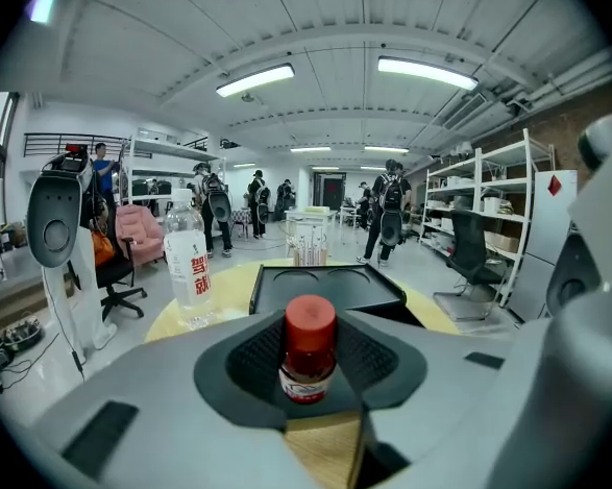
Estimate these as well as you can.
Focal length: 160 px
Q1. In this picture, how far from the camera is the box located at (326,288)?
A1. It's about 26.0 cm away.

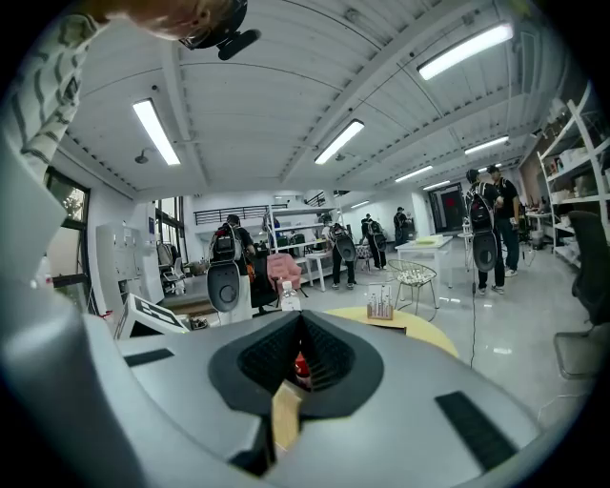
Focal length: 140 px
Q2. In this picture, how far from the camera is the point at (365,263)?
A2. It's about 378.6 cm away.

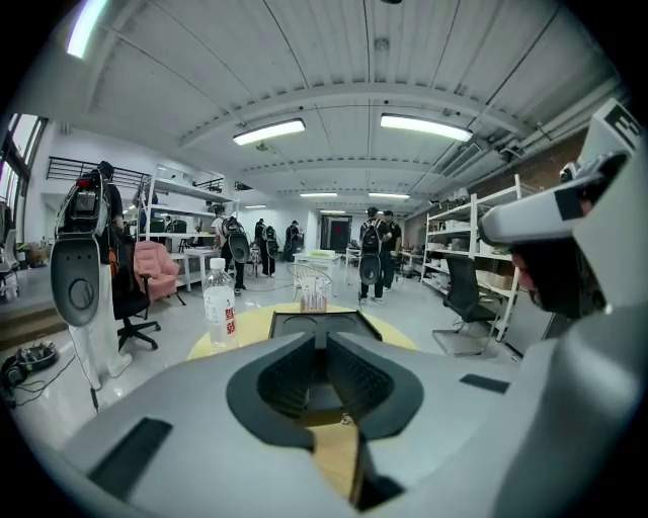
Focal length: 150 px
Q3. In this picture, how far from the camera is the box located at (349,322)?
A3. It's about 37.5 cm away.

